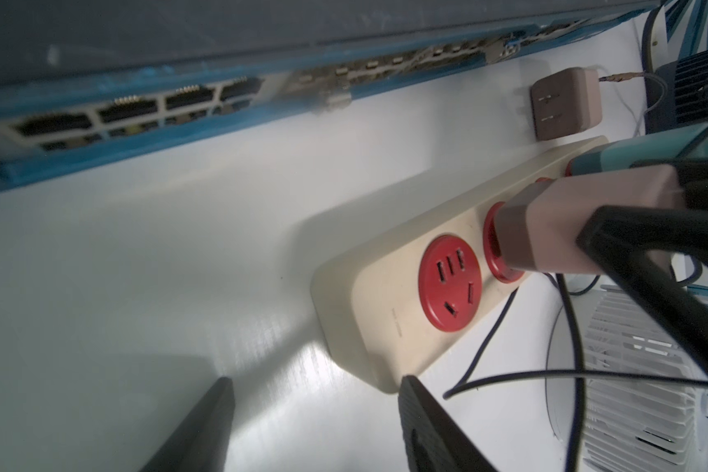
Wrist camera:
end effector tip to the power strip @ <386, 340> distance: 0.03 metres.
